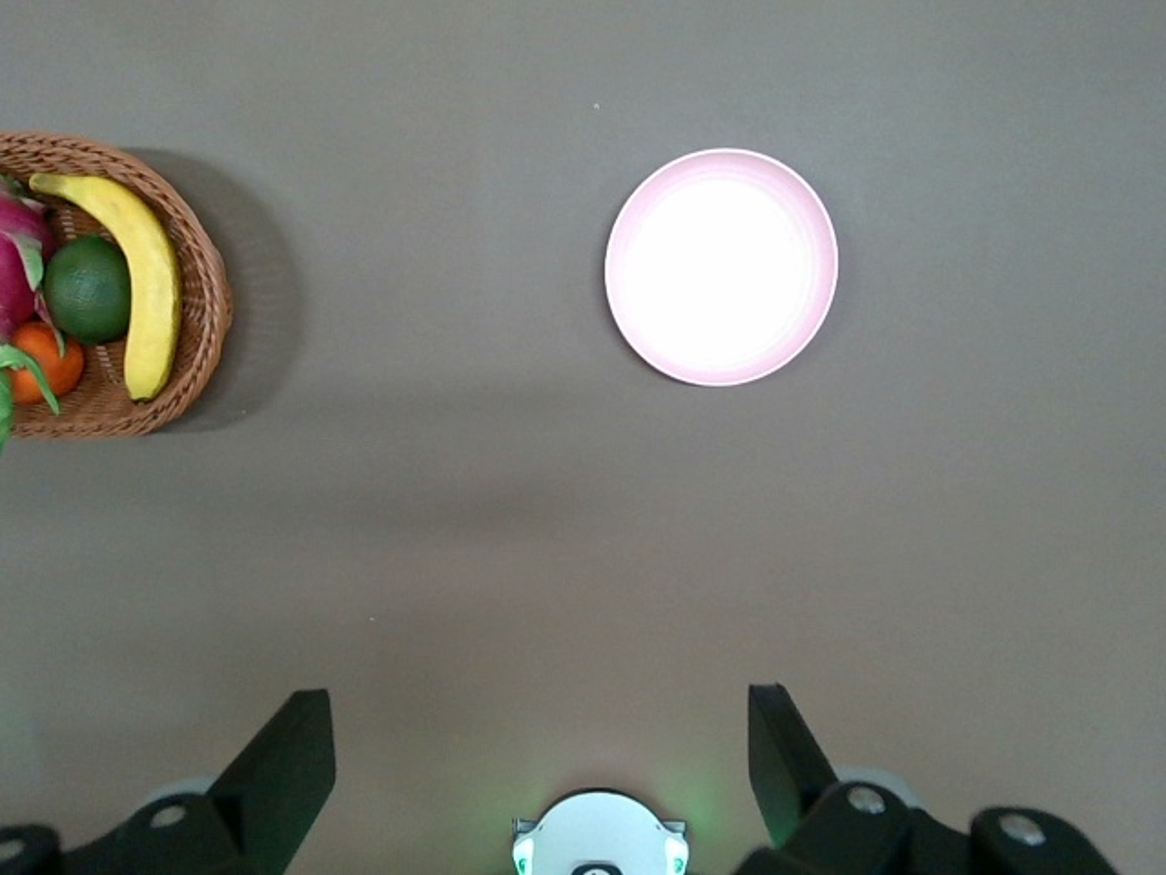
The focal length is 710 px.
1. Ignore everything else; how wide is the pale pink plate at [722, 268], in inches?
7.8 inches.
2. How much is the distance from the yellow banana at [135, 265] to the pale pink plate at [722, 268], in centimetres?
48.7 centimetres.
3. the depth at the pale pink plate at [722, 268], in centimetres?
61.1 centimetres.
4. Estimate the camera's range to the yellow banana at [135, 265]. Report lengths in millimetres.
569 millimetres.
